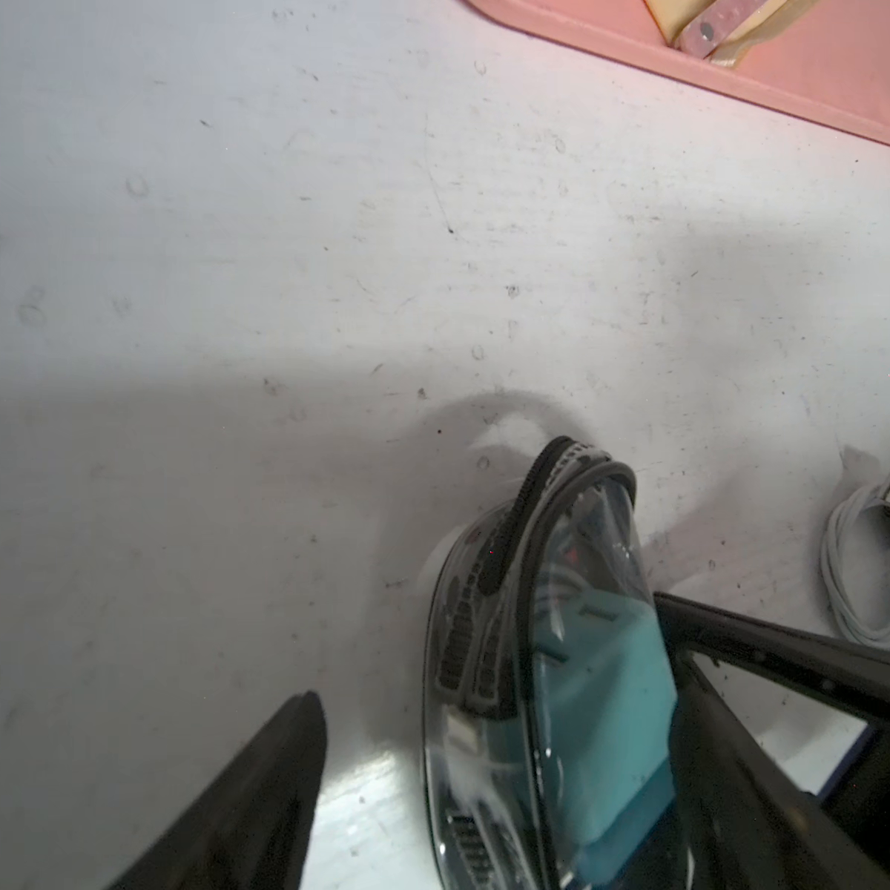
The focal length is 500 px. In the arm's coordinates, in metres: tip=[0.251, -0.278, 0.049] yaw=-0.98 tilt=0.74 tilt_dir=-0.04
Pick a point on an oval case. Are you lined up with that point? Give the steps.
Oval case: pixel (525, 655)
Going straight down, the gripper lands at: (482, 706)
Gap right in the picture ~ 0.008 m
Gap up in the picture ~ 0.009 m
Picture right, in the arm's axes = (cos(yaw), sin(yaw)) = (cos(-0.98), sin(-0.98)) = (0.557, -0.830)
Picture up, in the arm's axes = (-sin(yaw), cos(yaw)) = (0.830, 0.557)
Move = gap right * picture right + gap up * picture up = 0.008 * (0.557, -0.830) + 0.009 * (0.830, 0.557) = (0.012, -0.002) m
Goal = tip + move = (0.251, -0.278) + (0.012, -0.002) = (0.263, -0.280) m
Distance to move = sqrt(0.012**2 + (-0.002)**2) = 0.012 m
Lined up (within 0.02 m)? 0.012 < 0.02, so yes
